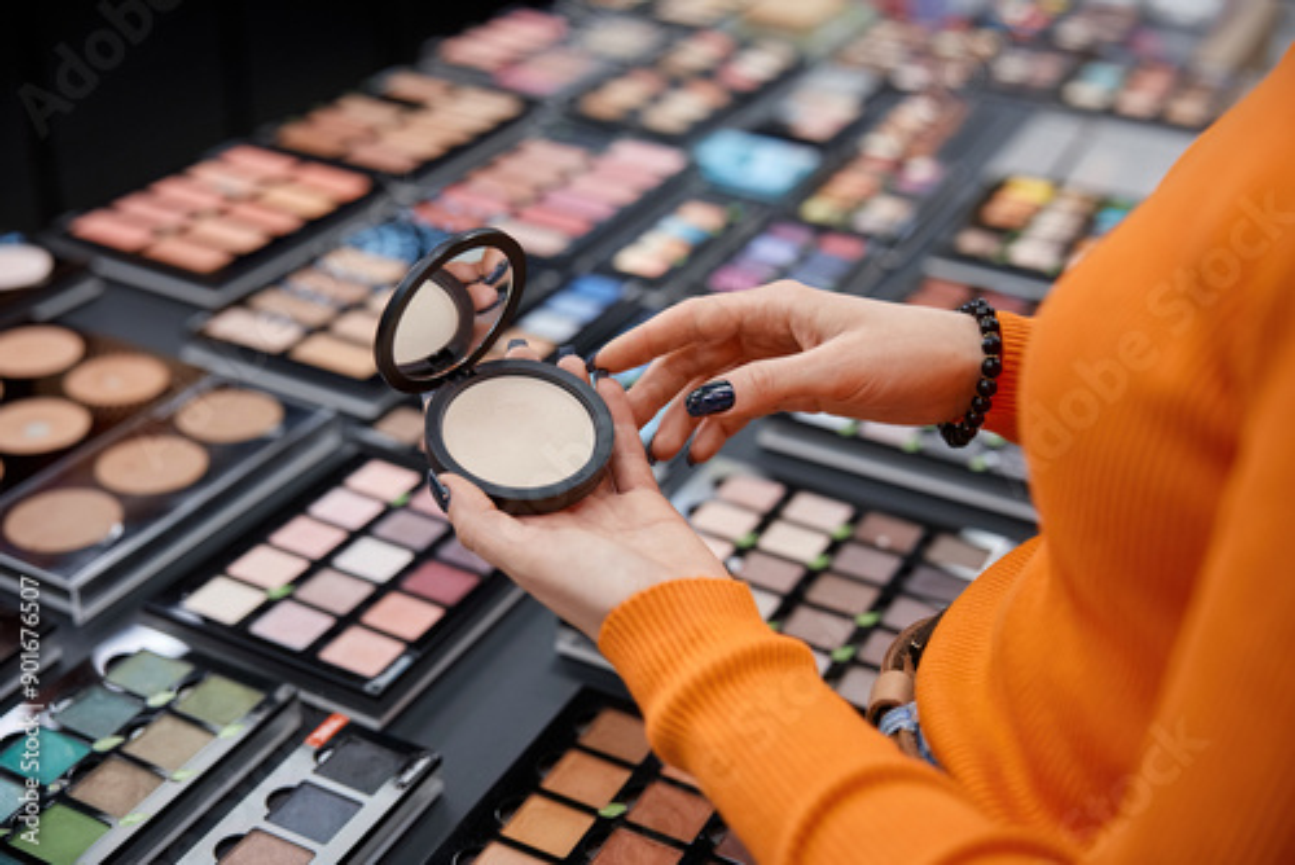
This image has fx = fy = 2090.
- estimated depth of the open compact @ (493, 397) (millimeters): 841
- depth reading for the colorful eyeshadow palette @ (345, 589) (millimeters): 1020
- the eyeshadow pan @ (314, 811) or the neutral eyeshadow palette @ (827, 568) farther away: neutral eyeshadow palette
